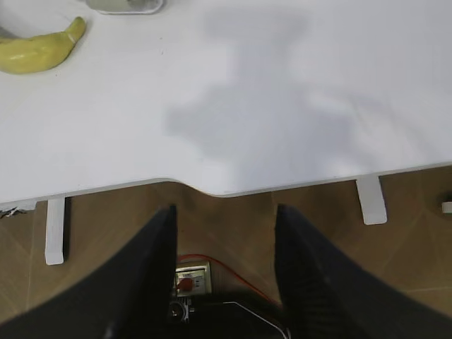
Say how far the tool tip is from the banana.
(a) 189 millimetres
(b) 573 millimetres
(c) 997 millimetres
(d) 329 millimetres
(d)
